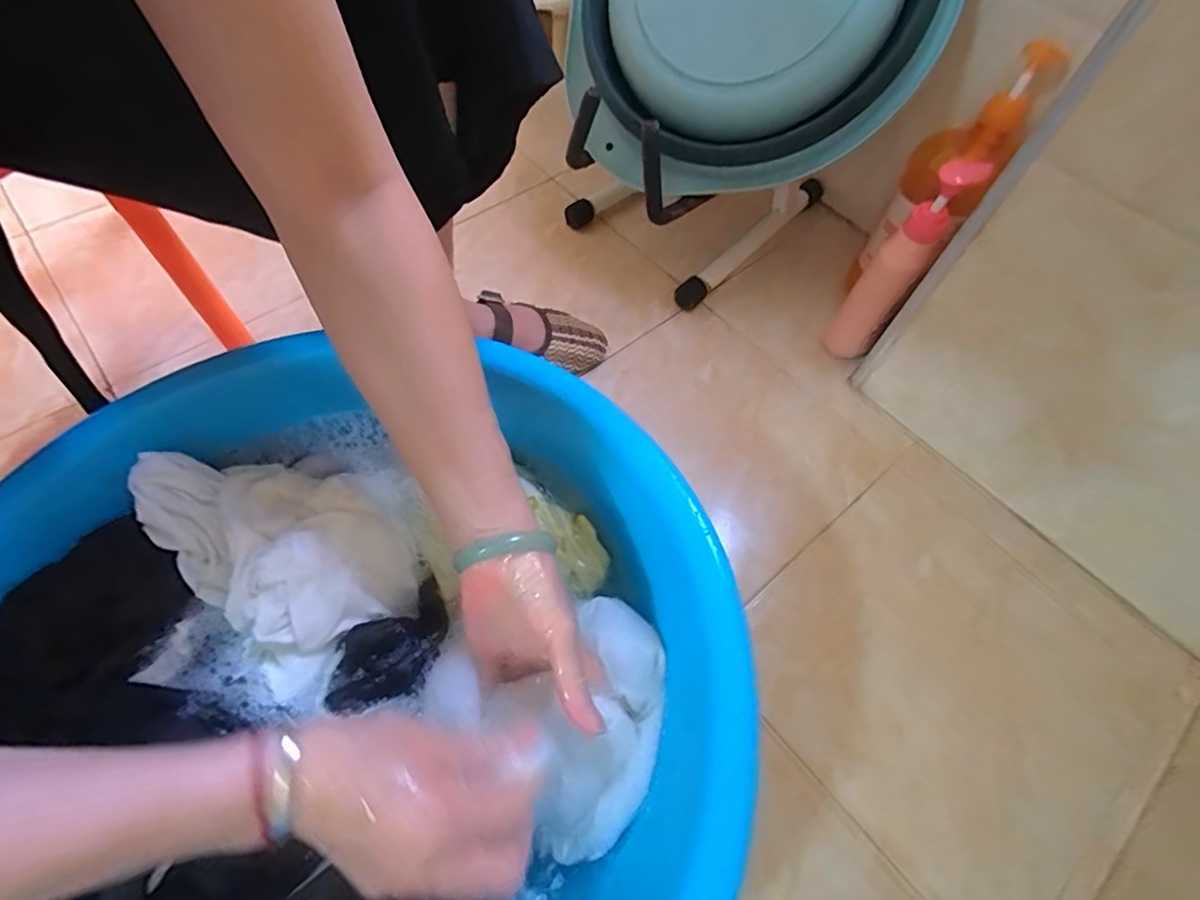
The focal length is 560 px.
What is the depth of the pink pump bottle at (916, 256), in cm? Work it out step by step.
Endpoints: (976, 160), (833, 356)
Real span ≈ 25.3 cm
Span in the image = √((976 − 833)² + (356 − 160)²) = 243 px
Depth = focal length × real span / span in the image = 560 × 25.3 / 243 = 58.3 cm
